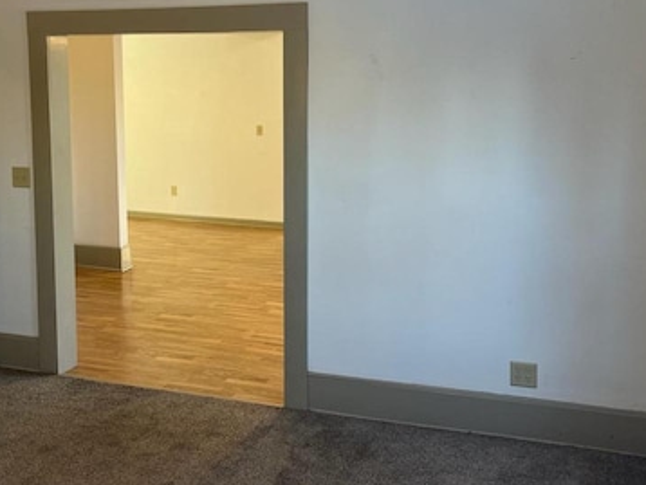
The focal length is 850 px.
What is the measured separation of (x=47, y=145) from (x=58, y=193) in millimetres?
270

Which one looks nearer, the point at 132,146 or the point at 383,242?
the point at 383,242

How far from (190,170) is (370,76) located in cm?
581

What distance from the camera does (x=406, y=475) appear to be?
3.52m

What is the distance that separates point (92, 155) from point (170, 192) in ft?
7.68

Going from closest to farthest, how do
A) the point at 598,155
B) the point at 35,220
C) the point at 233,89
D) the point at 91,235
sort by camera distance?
the point at 598,155 < the point at 35,220 < the point at 91,235 < the point at 233,89

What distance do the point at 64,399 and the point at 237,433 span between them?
100 centimetres

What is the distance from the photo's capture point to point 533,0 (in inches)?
138

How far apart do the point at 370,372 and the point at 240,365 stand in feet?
3.39

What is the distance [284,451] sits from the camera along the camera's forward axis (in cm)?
371

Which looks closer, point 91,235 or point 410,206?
point 410,206

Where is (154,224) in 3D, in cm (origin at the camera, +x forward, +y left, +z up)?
(940, 188, 20)

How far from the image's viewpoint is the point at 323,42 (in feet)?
12.5

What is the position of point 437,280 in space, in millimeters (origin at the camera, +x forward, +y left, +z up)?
(3854, -510, -166)

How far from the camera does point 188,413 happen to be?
4119 mm

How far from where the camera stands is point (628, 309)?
3.60 metres

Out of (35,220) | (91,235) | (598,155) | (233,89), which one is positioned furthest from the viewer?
(233,89)

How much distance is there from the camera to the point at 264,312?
586 centimetres

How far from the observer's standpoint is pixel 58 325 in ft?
15.1

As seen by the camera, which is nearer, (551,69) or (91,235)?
(551,69)

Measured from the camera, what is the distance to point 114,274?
7028 mm

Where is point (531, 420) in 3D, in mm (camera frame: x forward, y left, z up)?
(3825, -906, -775)

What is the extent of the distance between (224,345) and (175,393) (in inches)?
32.0
